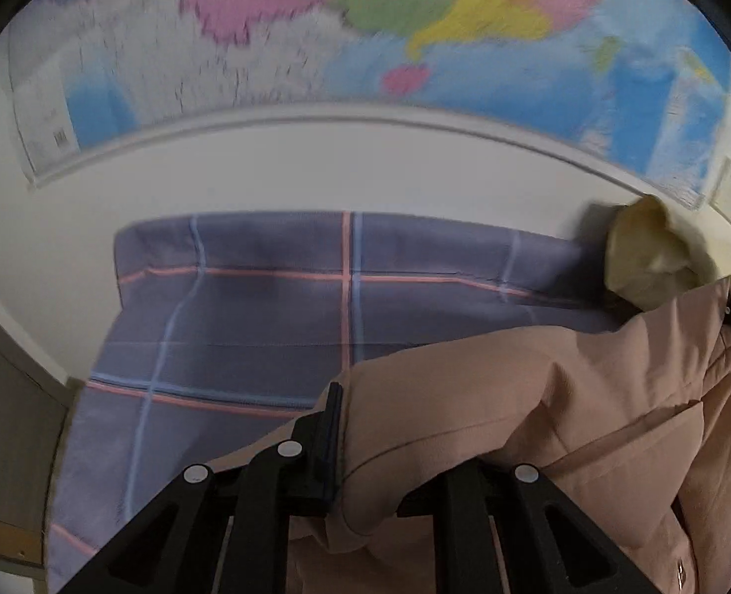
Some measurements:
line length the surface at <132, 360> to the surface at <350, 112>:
28 centimeters
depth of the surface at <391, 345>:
23 centimeters
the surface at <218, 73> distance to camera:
20 centimeters
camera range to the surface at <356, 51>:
19 centimeters
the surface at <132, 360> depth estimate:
20 centimeters
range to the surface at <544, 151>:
23 centimeters
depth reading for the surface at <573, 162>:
24 centimeters
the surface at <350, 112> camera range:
23 centimeters
